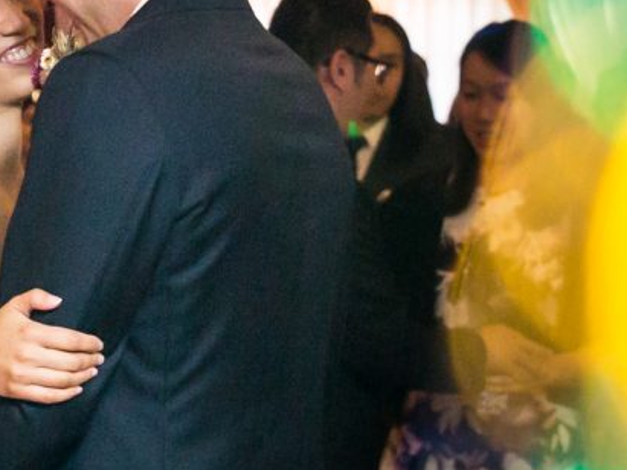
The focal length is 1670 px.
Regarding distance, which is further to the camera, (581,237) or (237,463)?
(581,237)

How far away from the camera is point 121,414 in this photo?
1755 mm

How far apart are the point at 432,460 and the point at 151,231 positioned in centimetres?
241

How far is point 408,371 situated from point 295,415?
5.03 ft

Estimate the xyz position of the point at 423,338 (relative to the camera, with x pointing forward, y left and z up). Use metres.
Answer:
(3.45, -0.22, -0.21)

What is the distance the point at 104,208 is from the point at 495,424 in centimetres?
233

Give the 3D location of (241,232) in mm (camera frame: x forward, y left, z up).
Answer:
(1758, 75, 2)

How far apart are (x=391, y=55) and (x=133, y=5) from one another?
2436 millimetres

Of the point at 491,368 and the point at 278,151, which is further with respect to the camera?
the point at 491,368

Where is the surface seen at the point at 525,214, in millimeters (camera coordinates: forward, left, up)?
(3739, -463, 46)

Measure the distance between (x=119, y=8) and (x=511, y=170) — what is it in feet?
6.88

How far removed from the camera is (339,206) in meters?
1.93

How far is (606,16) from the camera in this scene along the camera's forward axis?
9.55m

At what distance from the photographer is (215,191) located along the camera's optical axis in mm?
1718

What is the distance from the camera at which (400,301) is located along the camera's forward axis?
11.4ft

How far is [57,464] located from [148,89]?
1.36 feet

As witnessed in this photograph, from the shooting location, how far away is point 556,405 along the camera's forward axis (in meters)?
3.75

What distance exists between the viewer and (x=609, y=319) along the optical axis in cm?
363

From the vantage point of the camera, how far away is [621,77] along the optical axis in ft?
15.1

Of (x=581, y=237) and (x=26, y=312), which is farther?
(x=581, y=237)

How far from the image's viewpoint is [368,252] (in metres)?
3.42
